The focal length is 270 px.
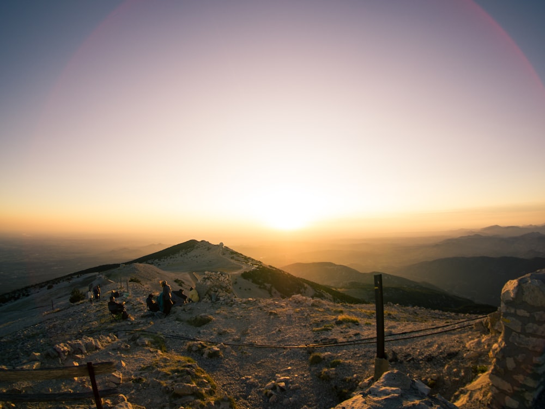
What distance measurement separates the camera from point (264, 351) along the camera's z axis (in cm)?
1270

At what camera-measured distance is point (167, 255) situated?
63906mm

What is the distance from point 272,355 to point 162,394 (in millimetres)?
5133

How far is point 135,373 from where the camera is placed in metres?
9.65

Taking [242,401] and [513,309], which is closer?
[513,309]

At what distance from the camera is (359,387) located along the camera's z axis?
8.38 metres

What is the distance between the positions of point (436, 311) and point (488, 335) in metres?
17.0

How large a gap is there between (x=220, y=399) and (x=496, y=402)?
24.5 ft

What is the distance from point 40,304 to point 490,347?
123ft

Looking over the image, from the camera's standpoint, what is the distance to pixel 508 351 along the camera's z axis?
6.82m

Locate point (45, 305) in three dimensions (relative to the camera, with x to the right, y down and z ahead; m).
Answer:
(-22.61, 10.02, 27.09)

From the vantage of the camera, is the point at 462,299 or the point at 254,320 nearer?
the point at 254,320

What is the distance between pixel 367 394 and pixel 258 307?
15.0m

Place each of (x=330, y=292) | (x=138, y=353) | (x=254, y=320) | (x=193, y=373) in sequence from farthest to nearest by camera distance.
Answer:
(x=330, y=292)
(x=254, y=320)
(x=138, y=353)
(x=193, y=373)

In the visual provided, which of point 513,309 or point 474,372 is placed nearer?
point 513,309

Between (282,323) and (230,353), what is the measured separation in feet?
16.2

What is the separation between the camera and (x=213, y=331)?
631 inches

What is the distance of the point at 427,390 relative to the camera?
20.3ft

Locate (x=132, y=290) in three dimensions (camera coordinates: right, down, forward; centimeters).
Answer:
(-1370, 843, 2655)

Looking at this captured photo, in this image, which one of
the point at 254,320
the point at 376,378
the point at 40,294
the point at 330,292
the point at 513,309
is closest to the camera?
the point at 513,309

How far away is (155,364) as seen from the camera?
10445mm

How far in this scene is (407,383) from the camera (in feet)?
21.0

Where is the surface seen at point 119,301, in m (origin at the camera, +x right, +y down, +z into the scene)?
(-11.68, 7.40, 20.70)
